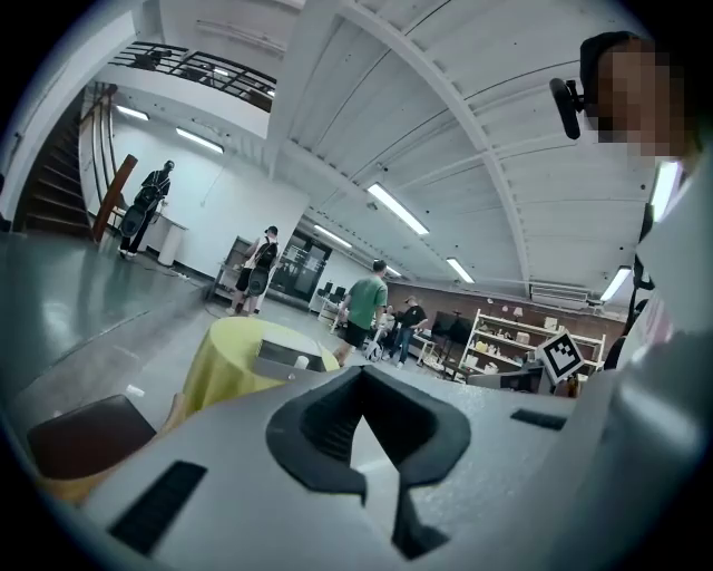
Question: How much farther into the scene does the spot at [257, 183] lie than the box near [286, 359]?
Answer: 8.0ft.

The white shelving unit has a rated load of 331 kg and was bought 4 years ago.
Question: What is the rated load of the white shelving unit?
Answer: The white shelving unit has a rated load of 331 kg.

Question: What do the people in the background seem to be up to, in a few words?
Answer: Standing around a large workspace

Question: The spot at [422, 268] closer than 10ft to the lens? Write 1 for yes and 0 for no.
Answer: 0

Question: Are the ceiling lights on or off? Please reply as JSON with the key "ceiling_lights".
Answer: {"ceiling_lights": "on"}

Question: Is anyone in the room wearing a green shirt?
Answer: Yes, a person near the middle of the room is wearing a green shirt.

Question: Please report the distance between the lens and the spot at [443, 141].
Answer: 4.6ft.

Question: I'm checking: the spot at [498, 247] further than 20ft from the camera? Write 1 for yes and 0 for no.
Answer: 0

